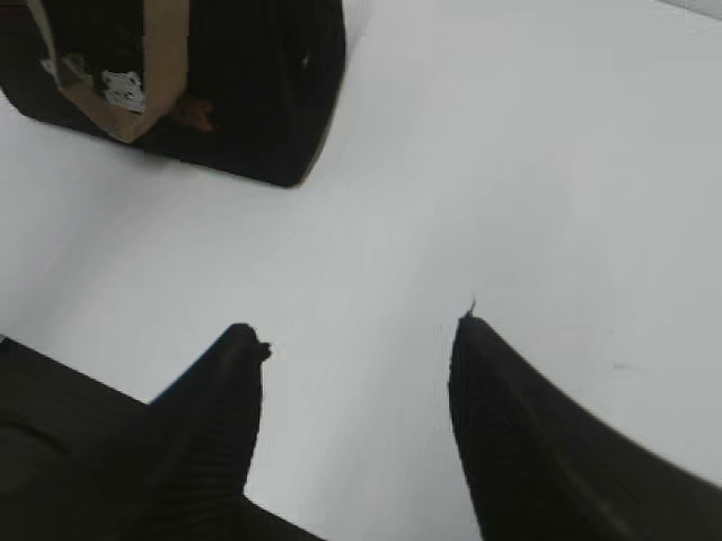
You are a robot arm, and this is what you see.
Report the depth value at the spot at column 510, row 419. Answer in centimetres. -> 8.4 cm
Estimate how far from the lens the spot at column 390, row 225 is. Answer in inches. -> 17.5 in
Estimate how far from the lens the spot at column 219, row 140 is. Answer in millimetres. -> 440 mm
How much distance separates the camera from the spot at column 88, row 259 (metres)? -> 0.431 m
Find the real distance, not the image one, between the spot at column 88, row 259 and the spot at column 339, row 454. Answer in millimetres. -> 242 mm
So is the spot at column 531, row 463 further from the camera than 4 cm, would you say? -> Yep
